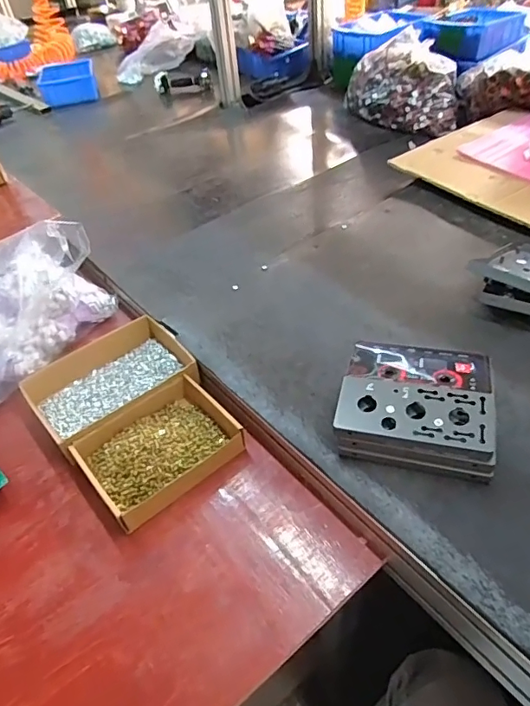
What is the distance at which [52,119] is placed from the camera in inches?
62.45

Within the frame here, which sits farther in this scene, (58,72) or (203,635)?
(58,72)

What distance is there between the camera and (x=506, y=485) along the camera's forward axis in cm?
49.6

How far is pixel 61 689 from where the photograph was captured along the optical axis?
1.476 ft

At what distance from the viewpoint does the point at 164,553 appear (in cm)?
53.3

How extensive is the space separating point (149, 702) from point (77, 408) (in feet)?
1.23

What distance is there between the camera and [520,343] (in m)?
0.64

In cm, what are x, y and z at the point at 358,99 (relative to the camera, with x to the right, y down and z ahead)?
(22.6, -61.7, 121.4)

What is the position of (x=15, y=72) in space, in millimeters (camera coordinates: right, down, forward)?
(-965, -1085, 1928)

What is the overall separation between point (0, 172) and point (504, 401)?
1.06 metres

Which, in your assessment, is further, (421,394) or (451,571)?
(421,394)

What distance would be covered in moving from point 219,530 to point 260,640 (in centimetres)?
12.0

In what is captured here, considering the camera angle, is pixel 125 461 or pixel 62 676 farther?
pixel 125 461

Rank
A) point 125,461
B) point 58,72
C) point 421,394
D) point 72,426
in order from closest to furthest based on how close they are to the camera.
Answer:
point 421,394
point 125,461
point 72,426
point 58,72

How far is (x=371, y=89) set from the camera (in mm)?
1172

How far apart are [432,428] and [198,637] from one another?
30.6cm

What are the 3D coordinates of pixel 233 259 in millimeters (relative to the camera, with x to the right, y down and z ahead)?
(-54, -160, 844)

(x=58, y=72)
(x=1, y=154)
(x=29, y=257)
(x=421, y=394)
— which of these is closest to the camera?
(x=421, y=394)

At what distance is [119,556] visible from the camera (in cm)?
53.4

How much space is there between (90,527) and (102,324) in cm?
38.0

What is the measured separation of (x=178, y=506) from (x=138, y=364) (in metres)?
0.24

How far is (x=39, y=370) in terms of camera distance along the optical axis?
27.31 inches

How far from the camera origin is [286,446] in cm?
57.6
